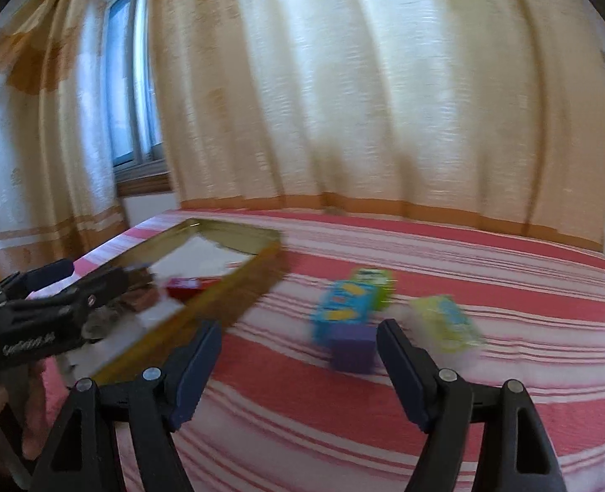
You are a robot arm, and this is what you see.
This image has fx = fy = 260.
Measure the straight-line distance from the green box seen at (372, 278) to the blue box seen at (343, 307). ~5.3 centimetres
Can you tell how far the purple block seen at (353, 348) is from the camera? ~17.2 centimetres
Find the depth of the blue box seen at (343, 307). ~21.4 centimetres
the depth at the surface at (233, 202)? ~59.9 centimetres
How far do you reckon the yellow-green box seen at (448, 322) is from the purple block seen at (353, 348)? ~8.9 centimetres
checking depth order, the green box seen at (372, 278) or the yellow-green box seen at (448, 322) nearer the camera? the yellow-green box
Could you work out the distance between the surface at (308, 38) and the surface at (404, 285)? ~48.4 centimetres
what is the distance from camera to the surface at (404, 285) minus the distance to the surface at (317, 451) ~15.7 centimetres
